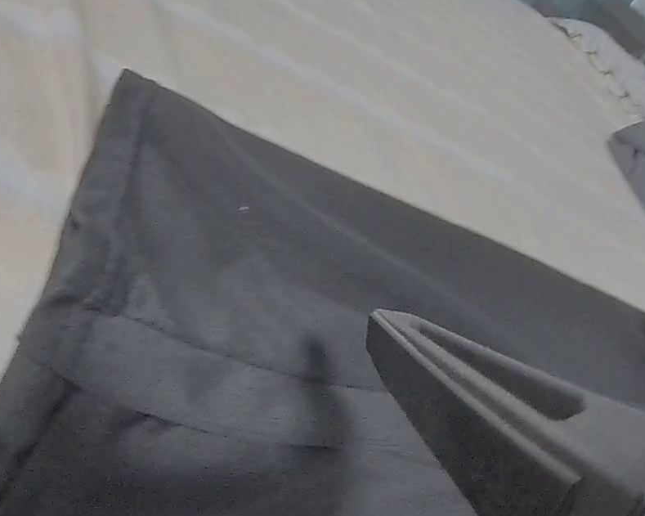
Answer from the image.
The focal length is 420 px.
What's the depth to the point at column 15, row 271?
Answer:
0.103 meters.
In this picture, how far from the camera is the point at column 300, row 462?
Answer:
0.119 meters.
depth of the point at column 197, row 11
Answer:
0.207 meters.
Can you measure the point at column 211, row 127 to the point at column 300, row 462?
Answer:
0.112 meters.
